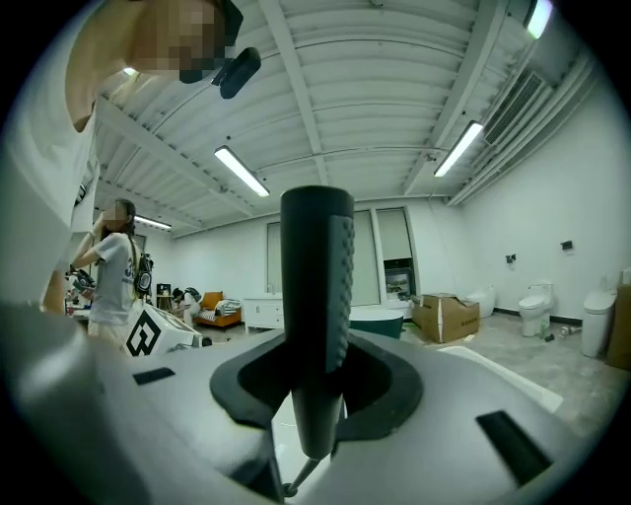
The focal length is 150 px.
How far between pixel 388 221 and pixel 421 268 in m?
1.277

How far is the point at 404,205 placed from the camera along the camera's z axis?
3078 millimetres

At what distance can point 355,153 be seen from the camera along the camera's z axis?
1994 millimetres

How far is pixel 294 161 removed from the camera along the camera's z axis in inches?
71.72

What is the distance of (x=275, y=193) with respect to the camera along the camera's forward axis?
2958 millimetres

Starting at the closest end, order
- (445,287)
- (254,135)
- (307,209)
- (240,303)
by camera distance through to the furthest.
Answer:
(307,209), (254,135), (445,287), (240,303)

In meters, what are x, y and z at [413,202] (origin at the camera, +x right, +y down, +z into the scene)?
(2.237, -1.159, 3.030)

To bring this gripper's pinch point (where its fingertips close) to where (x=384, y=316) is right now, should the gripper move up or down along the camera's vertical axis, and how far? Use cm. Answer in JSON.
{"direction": "down", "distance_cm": 76.8}

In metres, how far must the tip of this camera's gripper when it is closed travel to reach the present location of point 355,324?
1.742

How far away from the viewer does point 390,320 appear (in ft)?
5.192

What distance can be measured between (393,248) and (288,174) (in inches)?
104.41

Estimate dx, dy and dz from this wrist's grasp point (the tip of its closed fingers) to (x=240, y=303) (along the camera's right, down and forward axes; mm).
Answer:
(-1869, 1181, 3148)

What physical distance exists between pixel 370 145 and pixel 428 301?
247.2cm

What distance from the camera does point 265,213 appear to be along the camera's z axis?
3.369 meters

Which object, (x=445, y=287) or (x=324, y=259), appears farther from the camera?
(x=445, y=287)

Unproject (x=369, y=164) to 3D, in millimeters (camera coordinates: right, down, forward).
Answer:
(873, -1494, 2233)

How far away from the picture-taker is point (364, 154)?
2015mm

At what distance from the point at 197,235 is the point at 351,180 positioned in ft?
15.537

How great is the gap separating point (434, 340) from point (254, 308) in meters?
3.191

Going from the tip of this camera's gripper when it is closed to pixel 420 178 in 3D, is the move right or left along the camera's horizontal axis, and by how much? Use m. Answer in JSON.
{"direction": "right", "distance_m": 2.055}

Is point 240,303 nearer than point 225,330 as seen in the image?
No

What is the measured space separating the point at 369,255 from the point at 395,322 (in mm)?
1747

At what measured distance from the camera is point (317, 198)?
0.217 ft

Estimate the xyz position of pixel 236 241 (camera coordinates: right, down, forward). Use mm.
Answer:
(-2175, -297, 3670)

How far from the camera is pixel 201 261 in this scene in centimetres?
376.3

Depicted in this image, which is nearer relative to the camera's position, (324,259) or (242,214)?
(324,259)

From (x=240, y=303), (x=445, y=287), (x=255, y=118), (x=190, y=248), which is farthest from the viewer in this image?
(x=190, y=248)
